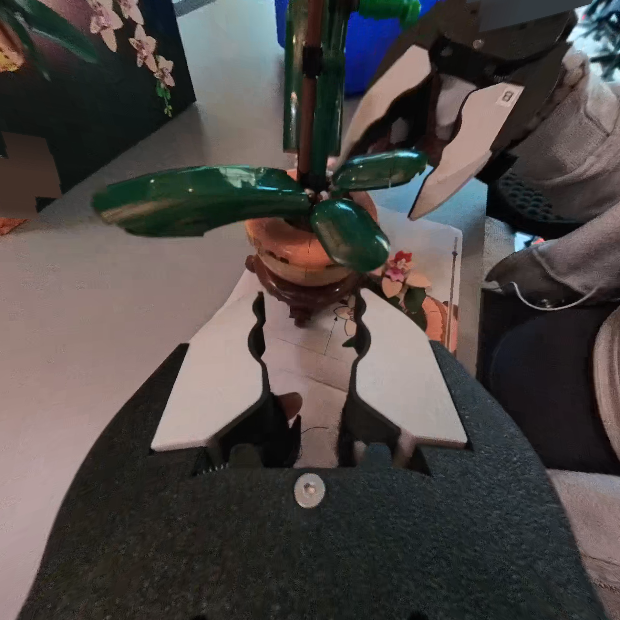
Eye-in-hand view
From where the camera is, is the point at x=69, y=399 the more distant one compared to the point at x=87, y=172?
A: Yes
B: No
B: No
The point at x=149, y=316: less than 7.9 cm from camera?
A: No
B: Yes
A: No
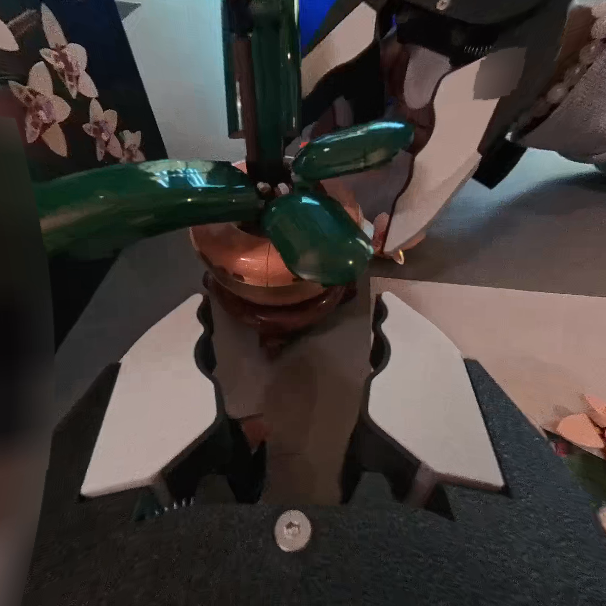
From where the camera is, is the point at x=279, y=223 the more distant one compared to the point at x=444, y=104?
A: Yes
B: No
B: No
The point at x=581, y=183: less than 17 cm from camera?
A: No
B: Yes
A: No
